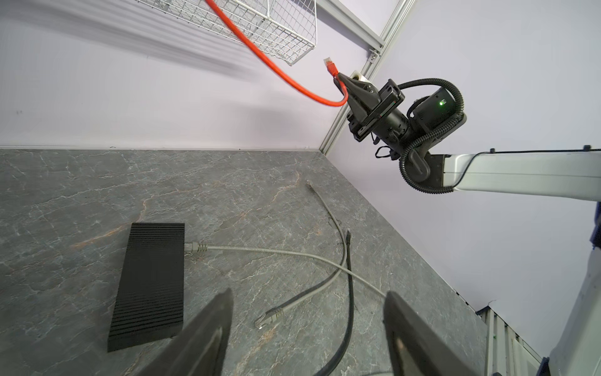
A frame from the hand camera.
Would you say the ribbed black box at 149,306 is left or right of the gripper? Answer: Confirmed: left.
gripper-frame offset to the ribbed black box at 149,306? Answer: Shift 17.5 cm left, 13.6 cm down and 9.9 cm forward.
